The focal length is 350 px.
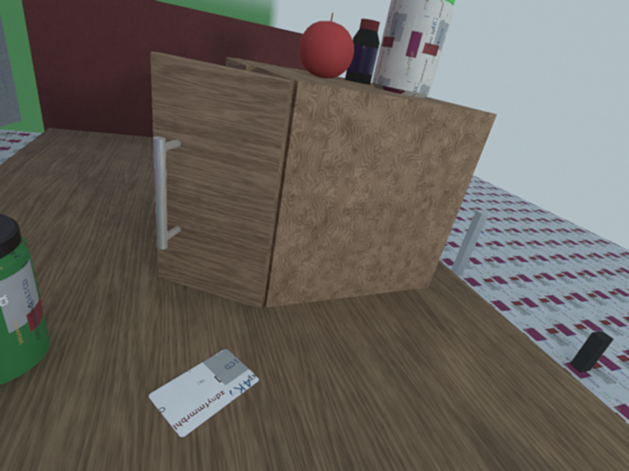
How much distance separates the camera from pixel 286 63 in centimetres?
106.3

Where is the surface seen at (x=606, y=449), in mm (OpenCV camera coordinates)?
(291, 213, 344)

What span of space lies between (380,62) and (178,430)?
1.582 feet

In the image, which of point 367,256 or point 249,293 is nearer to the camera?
point 249,293

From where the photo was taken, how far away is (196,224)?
405mm

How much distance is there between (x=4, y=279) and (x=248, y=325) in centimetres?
22.7

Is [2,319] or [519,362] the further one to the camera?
[519,362]

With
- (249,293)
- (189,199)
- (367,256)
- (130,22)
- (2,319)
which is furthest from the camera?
(130,22)

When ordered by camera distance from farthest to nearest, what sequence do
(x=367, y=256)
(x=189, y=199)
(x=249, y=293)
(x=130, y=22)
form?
(x=130, y=22) > (x=367, y=256) > (x=249, y=293) > (x=189, y=199)

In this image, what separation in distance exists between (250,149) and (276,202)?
0.063 m

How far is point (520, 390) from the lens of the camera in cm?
39.4

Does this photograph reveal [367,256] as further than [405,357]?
Yes

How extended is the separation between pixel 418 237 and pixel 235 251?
255 millimetres

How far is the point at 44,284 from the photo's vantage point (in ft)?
1.346

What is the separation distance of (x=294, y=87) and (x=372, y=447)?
33.7 cm

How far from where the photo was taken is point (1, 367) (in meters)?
0.284

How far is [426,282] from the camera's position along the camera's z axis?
0.549 m

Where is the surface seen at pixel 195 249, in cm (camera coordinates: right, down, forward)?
(-14.5, 1.7, 42.1)

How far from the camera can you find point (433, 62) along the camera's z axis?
453 mm

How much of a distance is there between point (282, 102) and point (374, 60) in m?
0.298

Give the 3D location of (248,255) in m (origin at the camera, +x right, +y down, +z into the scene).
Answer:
(-0.078, 0.024, 0.406)

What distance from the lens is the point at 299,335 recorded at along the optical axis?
40.9 cm

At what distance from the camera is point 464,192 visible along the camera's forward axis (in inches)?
18.96
